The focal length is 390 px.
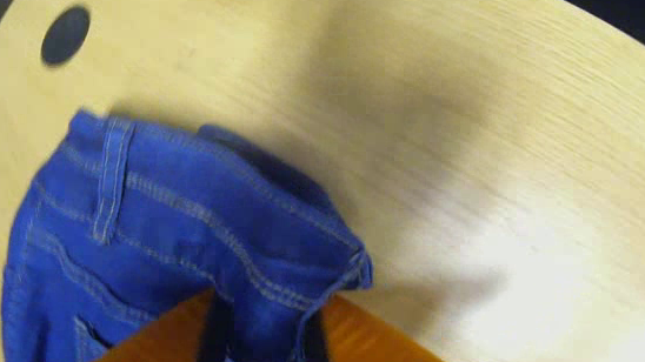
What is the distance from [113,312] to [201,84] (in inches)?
5.44

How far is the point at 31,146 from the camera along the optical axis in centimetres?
21.4

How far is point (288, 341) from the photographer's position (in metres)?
0.119

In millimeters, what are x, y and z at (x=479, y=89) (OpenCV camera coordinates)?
(70, -42, 152)

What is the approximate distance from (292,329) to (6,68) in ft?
1.098

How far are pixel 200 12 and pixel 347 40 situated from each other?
0.298 ft

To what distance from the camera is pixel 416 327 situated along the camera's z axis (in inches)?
5.93

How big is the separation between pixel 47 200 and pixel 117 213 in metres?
0.046

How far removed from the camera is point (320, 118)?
0.551 ft

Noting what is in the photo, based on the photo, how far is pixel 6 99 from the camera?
0.229 m

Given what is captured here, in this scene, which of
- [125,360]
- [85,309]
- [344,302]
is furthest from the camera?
[85,309]

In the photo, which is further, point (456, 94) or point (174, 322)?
point (456, 94)

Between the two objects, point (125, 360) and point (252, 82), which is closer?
point (125, 360)

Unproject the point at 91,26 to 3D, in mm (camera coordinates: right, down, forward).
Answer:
(-162, -122, 210)

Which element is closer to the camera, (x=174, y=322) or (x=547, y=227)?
(x=174, y=322)

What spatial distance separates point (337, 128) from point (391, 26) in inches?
2.42

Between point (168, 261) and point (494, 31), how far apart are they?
186mm

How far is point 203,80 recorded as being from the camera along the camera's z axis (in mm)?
183

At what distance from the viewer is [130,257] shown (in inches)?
5.84

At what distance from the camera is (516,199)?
5.75 inches

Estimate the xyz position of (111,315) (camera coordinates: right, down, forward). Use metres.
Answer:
(-0.094, 0.076, 0.148)

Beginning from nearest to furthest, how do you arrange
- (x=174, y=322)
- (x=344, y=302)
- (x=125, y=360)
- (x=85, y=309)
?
(x=125, y=360), (x=174, y=322), (x=344, y=302), (x=85, y=309)

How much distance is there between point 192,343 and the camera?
3.89 inches
